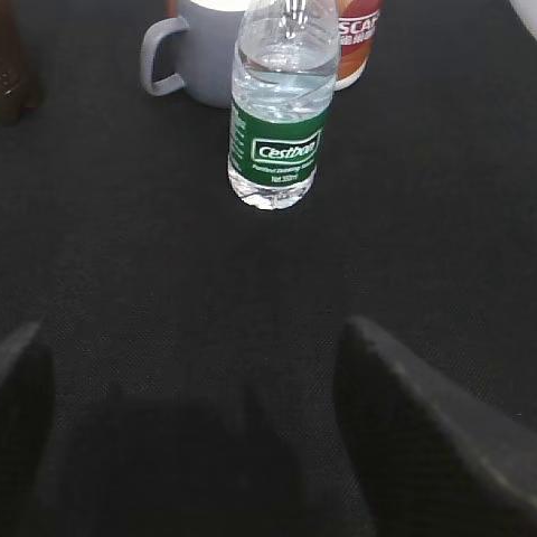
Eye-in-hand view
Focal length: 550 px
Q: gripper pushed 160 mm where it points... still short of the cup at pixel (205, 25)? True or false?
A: true
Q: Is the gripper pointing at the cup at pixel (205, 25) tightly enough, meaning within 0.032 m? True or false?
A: false
